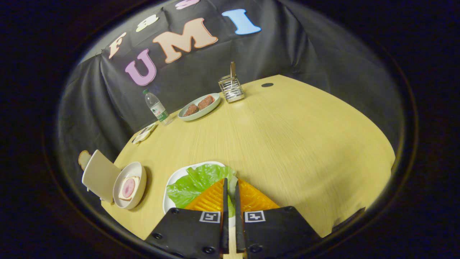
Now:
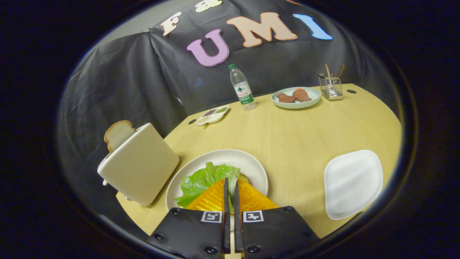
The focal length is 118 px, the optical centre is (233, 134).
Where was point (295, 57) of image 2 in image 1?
[212, 62]
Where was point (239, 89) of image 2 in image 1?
[153, 110]
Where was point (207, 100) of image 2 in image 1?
[147, 117]
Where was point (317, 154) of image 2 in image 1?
[182, 163]
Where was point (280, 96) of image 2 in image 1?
[189, 108]
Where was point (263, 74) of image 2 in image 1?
[185, 86]
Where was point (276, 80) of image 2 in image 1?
[198, 89]
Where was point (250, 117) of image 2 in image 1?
[163, 132]
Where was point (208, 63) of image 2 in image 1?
[142, 83]
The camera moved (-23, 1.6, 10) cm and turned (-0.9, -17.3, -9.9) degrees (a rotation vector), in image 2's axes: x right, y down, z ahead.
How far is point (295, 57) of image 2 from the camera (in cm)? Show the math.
Match in image 1: (212, 62)
Lens distortion: too large to triangulate
Depth ≈ 48.9 cm
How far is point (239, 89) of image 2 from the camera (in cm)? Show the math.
Match in image 1: (153, 110)
Lens distortion: too large to triangulate
Depth ≈ 46.2 cm
